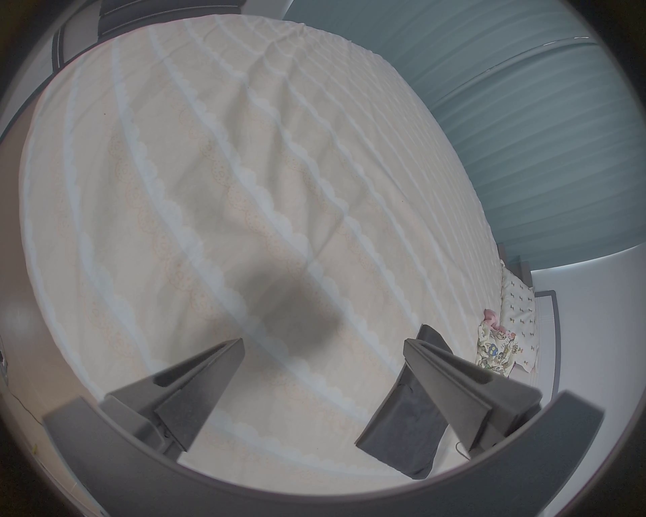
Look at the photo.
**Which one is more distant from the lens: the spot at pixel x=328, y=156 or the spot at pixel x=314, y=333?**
spot at pixel x=328, y=156

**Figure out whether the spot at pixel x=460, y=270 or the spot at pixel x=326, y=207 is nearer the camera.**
spot at pixel x=326, y=207

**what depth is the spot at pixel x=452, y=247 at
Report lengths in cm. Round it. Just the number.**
37

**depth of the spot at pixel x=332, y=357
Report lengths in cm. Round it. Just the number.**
16

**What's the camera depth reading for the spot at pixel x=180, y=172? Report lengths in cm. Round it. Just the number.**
11

